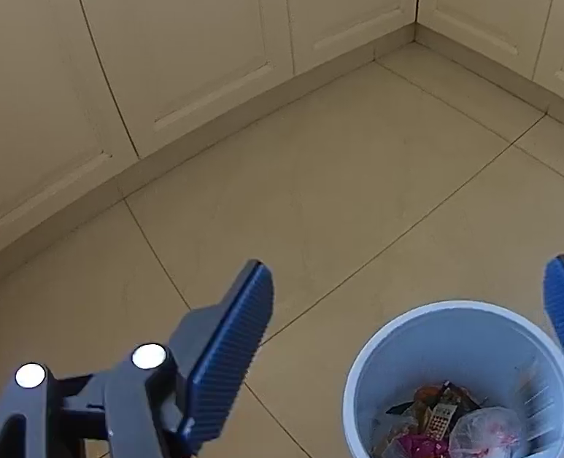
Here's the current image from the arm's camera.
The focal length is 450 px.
What's the distance from my viewpoint to point x=339, y=106?
Answer:
43.5 inches or so.
What's the distance from my viewpoint to point x=299, y=385?
Answer:
27.9 inches or so.
What's the distance from my viewpoint to point x=71, y=216?
Answer:
37.4 inches or so.
What's the distance from my viewpoint to point x=337, y=317?
Answer:
30.3 inches or so.
What's the distance from my viewpoint to point x=39, y=219?
Answer:
34.8 inches or so.
What's the distance from my viewpoint to point x=425, y=181?
Answer:
36.1 inches or so.
distance from point x=337, y=317 to point x=71, y=216?
Answer:
Close to 24.7 inches.
